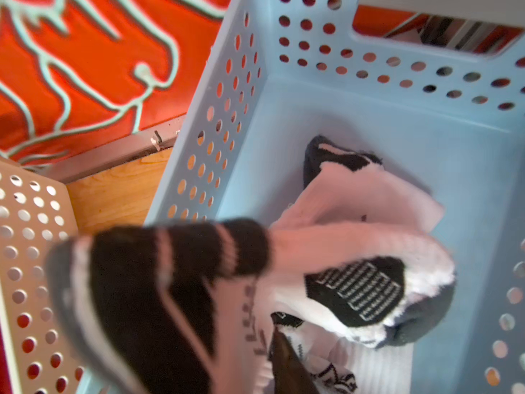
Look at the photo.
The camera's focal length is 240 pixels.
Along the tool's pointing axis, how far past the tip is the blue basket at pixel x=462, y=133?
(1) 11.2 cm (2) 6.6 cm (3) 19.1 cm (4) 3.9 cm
(1) 11.2 cm
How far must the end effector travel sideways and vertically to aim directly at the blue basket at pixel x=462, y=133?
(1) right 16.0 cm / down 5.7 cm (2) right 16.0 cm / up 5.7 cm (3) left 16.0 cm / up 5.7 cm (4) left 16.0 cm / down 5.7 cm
(2) right 16.0 cm / up 5.7 cm
